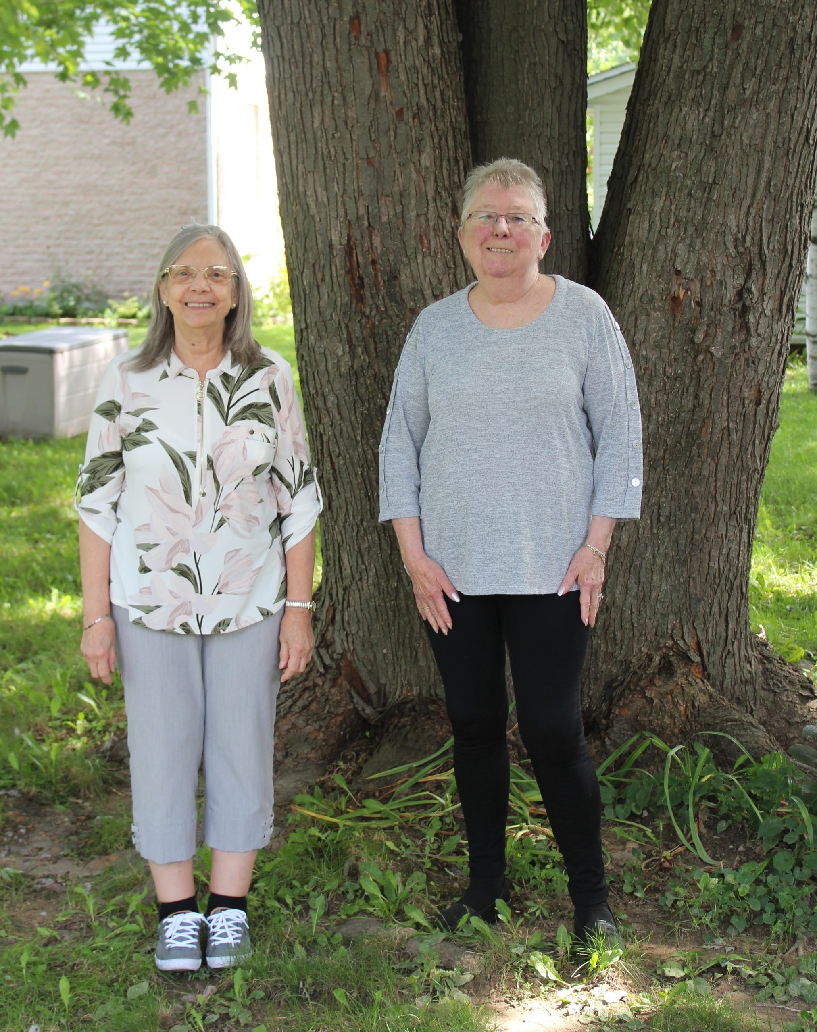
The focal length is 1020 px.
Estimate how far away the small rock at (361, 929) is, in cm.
289.1
